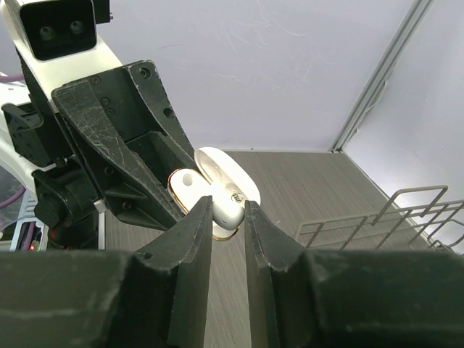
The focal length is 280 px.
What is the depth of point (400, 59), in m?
0.756
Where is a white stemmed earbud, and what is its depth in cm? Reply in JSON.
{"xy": [228, 212], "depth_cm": 14.3}
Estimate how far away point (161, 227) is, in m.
0.188
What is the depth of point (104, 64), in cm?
20.5
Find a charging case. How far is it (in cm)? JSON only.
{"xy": [222, 174], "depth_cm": 16.5}
